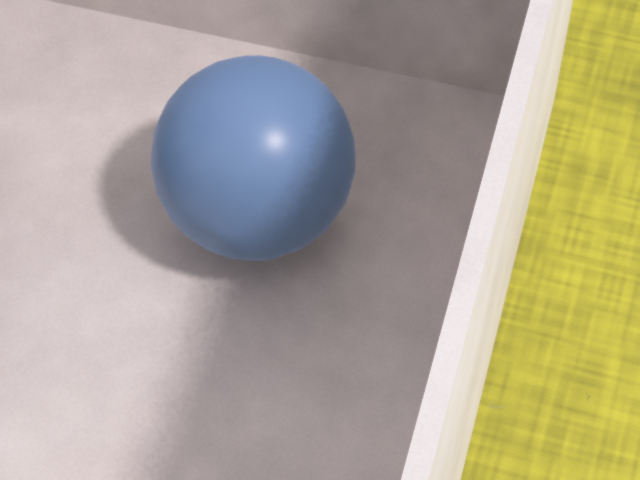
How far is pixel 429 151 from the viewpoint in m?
0.608

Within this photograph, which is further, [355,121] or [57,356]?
[355,121]

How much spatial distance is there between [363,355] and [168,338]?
63mm

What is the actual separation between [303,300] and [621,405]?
0.109 meters

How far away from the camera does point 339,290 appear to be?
57.2cm

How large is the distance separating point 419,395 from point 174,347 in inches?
3.17

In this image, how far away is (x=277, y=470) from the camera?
53.1 cm

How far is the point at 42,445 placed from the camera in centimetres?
53.5

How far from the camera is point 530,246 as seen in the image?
588 mm

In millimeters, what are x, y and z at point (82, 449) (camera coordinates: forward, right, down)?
(534, -74, 65)

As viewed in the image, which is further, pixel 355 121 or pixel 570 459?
pixel 355 121

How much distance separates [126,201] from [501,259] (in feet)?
0.567

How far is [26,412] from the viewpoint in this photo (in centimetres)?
54.1

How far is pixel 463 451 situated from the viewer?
504 mm

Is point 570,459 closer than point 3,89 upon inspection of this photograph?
Yes

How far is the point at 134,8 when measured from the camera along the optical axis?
2.099 feet

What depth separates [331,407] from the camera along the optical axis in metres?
0.545

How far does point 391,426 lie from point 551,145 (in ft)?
0.435

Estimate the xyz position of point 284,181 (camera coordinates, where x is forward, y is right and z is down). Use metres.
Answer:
(0.532, -0.011, -0.018)

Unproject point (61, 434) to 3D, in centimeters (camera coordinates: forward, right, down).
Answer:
(53.7, -8.1, 6.1)

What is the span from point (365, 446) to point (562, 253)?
0.103m
